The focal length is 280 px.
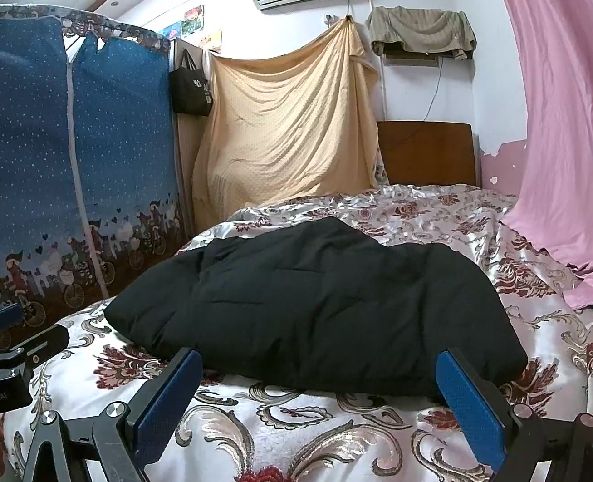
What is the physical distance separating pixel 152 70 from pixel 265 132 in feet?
2.730

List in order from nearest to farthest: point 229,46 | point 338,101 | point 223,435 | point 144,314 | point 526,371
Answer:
point 223,435
point 526,371
point 144,314
point 338,101
point 229,46

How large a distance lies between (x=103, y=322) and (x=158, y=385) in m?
0.379

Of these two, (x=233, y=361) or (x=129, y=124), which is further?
(x=129, y=124)

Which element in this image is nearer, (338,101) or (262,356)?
(262,356)

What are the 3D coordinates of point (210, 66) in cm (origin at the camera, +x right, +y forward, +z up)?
(-63.7, 170.0, 127.9)

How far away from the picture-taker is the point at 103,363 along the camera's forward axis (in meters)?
0.233

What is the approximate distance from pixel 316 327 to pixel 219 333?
4.21 inches

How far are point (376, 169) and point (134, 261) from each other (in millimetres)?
1578

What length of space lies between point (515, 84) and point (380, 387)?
1.638 meters

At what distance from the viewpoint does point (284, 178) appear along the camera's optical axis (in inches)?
62.35

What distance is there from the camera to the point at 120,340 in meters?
0.311

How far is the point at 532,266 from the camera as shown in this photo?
1.558ft

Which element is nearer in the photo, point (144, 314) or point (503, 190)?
point (144, 314)

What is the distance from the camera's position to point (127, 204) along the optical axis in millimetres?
1077

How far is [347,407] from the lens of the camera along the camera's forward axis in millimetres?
227

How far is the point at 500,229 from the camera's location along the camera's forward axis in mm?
706

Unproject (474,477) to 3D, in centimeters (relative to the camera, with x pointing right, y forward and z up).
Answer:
(10.3, 9.4, -13.6)

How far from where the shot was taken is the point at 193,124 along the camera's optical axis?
1.657 meters

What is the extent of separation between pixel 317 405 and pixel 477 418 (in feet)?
0.660

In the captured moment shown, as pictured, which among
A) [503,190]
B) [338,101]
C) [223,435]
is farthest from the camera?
[338,101]

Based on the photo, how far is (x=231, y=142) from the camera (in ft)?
5.536

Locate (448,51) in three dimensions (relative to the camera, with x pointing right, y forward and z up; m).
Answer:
(1.053, 1.486, 1.427)
